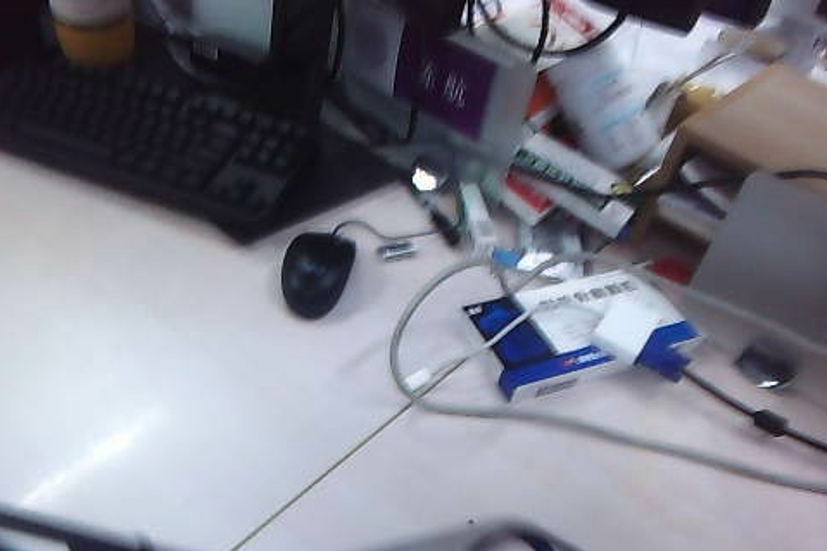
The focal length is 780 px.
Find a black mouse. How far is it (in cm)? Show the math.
Pixel: (320, 259)
Edge pixels: (283, 263), (344, 284)
Size in pixels = √((344 − 283)² + (284 − 263)²) = 65 px
Actual size ≈ 5.6 cm
Depth = focal length × actual size ÷ size in pixels = 780 × 5.6 ÷ 65 = 67.2 cm
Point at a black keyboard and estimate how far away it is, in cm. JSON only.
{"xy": [185, 147], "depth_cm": 77.5}
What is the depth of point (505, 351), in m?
0.65
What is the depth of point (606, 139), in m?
0.79
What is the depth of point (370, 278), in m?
0.73
